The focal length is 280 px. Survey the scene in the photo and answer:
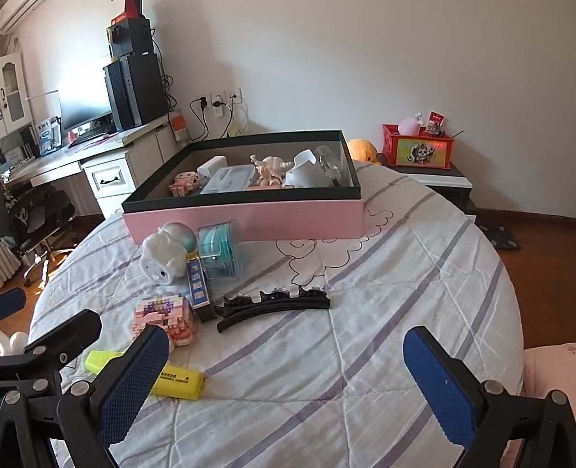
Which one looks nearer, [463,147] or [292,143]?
[292,143]

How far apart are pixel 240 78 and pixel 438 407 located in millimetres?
1517

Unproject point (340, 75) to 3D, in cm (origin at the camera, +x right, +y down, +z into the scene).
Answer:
(26.3, -79.4, 122.5)

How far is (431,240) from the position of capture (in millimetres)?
272

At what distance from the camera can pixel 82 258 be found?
30.3 centimetres

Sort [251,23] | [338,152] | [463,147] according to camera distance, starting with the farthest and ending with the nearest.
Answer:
[463,147] > [251,23] > [338,152]

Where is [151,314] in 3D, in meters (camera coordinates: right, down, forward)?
(-0.105, 0.061, 0.192)

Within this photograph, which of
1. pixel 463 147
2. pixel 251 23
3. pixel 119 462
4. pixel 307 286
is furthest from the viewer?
pixel 463 147

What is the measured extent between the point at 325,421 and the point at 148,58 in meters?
1.56

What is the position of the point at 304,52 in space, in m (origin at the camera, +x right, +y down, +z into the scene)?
(0.083, -0.898, 1.182)

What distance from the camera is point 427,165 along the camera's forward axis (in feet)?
3.97

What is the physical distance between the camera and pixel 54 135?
146.9 centimetres

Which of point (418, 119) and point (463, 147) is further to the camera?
point (463, 147)

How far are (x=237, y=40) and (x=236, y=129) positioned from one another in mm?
487

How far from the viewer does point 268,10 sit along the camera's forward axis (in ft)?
3.50

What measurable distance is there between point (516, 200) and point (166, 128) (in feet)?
7.12

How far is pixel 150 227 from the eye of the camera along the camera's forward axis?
1.018 ft

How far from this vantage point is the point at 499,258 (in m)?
0.24

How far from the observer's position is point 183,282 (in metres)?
0.26

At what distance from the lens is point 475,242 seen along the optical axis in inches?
10.27

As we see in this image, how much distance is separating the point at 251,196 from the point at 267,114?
125.1cm

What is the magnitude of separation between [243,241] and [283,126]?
1246 mm

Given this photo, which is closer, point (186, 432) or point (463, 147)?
point (186, 432)
